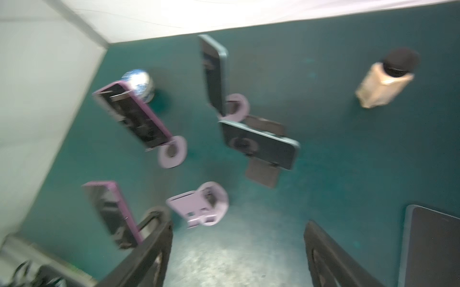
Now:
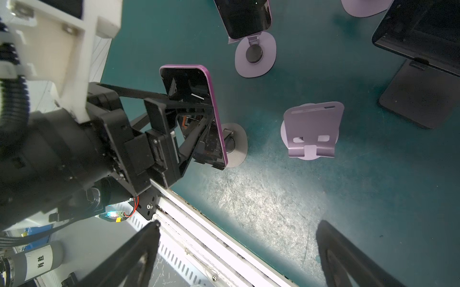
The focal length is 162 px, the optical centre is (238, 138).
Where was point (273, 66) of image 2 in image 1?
[186, 156]
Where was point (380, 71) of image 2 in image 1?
[244, 155]
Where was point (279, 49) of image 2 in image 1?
[188, 146]
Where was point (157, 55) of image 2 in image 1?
[100, 156]
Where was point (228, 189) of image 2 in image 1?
hidden
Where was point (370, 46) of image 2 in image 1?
hidden
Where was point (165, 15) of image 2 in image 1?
[110, 126]
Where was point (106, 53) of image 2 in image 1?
[52, 157]
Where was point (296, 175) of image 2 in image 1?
[206, 240]
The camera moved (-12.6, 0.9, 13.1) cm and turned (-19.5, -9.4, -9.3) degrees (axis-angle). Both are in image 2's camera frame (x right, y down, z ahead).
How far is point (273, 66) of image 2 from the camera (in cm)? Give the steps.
Same point in image 1: (186, 156)
Lens distortion: small, but non-square pixels can throw off triangulation
Depth ~ 29.7 cm
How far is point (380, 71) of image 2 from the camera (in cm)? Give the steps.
Same point in image 1: (244, 155)
Lens distortion: small
With the camera's turn undone = (244, 155) rotated by (19.5, 9.4, 9.3) degrees = (273, 102)
Shift in x = 273 - 380 = -107 px
Pixels from centre = 273 - 238 = 35 px
Depth = (focal length * move right - pixels from centre * move ahead) / shift = (162 * (-12.6) - 35 * 13.1) / (-107) = (-2041.2 - 458.5) / (-107) = -2499.7 / (-107) = 23.4 cm
